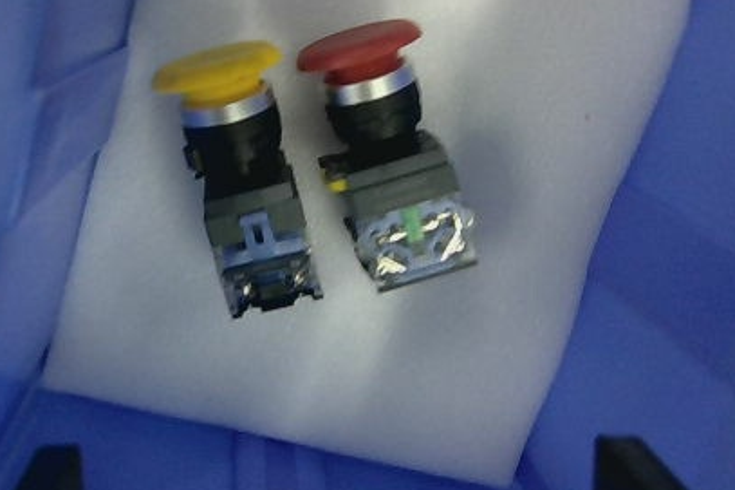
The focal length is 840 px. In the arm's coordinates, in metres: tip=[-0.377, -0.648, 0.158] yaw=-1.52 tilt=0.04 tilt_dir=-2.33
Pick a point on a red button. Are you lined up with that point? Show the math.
Red button: at (385, 165)
Spot straight below the gripper: (302, 300)
Offset right in the picture ~ 0.026 m
Offset up in the picture ~ 0.042 m
Picture right, in the arm's axes = (cos(yaw), sin(yaw)) = (cos(-1.52), sin(-1.52)) = (0.051, -0.999)
Picture up, in the arm's axes = (-sin(yaw), cos(yaw)) = (0.999, 0.051)
Move = offset right * picture right + offset up * picture up = 0.026 * (0.051, -0.999) + 0.042 * (0.999, 0.051) = (0.043, -0.024) m
Target = tip + move = (-0.377, -0.648) + (0.043, -0.024) = (-0.334, -0.672) m
Length of the move = sqrt(0.043**2 + (-0.024)**2) = 0.049 m
Lined up (within 0.02 m)? 0.049 >= 0.02, so no
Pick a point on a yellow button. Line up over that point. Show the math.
Yellow button: at (233, 176)
Spot straight below the gripper: (302, 300)
Offset right in the picture ~ -0.020 m
Offset up in the picture ~ 0.040 m
Picture right, in the arm's axes = (cos(yaw), sin(yaw)) = (cos(-1.52), sin(-1.52)) = (0.051, -0.999)
Picture up, in the arm's axes = (-sin(yaw), cos(yaw)) = (0.999, 0.051)
Move = offset right * picture right + offset up * picture up = -0.020 * (0.051, -0.999) + 0.040 * (0.999, 0.051) = (0.039, 0.022) m
Target = tip + move = (-0.377, -0.648) + (0.039, 0.022) = (-0.338, -0.626) m
Length of the move = sqrt(0.039**2 + 0.022**2) = 0.045 m
Lined up before moving (within 0.02 m)? 0.045 >= 0.02, so no
